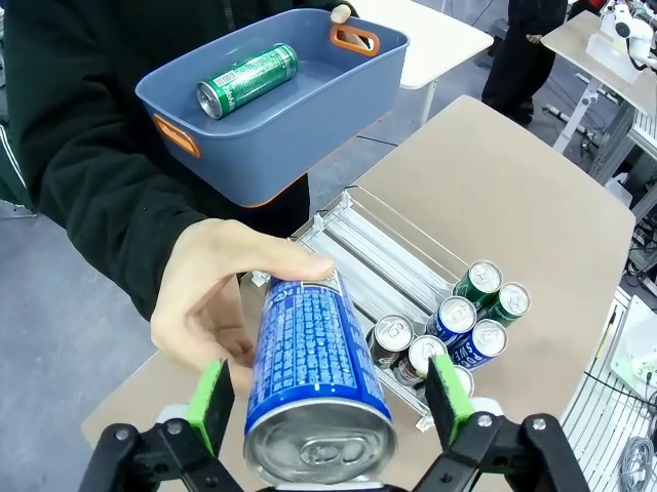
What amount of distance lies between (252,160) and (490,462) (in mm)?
293

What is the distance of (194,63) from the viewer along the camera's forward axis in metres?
0.378

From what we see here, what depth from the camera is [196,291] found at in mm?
220

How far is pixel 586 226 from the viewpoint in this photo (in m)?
0.713

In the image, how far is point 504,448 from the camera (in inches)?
3.24

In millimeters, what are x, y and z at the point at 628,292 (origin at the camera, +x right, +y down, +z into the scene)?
(1636, 242, 1545)

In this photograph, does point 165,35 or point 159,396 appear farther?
point 159,396

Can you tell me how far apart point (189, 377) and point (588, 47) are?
193.6 centimetres

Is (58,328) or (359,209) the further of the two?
(58,328)

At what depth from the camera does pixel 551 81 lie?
2.638 meters

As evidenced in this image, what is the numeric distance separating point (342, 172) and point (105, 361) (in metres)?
1.500

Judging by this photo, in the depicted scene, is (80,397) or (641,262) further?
(641,262)

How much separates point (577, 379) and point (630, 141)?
53.44 inches

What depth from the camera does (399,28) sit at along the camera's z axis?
44.42 inches

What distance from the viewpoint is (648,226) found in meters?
1.507

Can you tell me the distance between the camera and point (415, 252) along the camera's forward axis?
663 millimetres

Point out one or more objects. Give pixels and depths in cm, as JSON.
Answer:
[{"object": "blue-and-white beverage can", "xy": [313, 358], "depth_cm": 14.8}, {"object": "white dispenser", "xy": [380, 247], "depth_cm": 66.2}, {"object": "blue bin", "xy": [276, 133], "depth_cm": 31.3}]

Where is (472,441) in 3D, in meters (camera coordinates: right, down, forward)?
(0.037, 0.051, 0.083)
